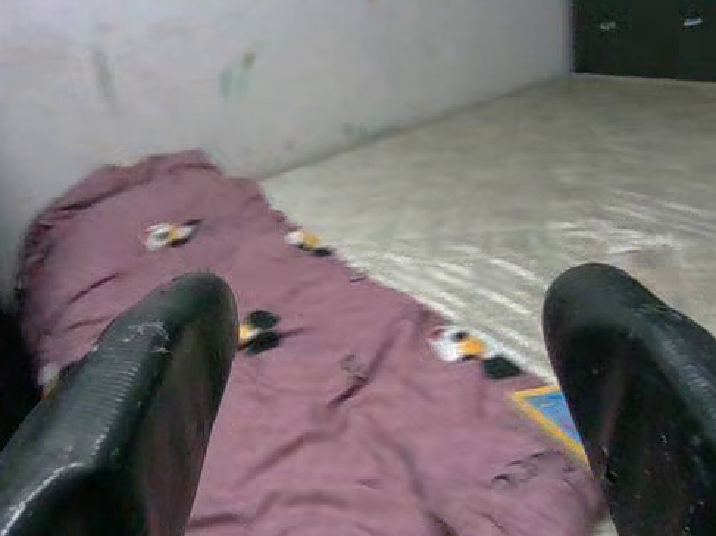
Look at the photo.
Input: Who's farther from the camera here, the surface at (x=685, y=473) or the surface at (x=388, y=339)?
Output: the surface at (x=388, y=339)
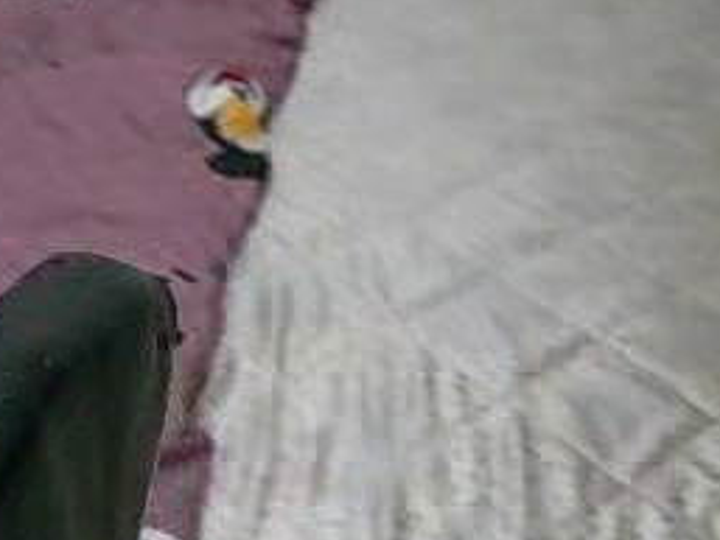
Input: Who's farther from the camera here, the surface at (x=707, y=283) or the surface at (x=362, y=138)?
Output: the surface at (x=362, y=138)
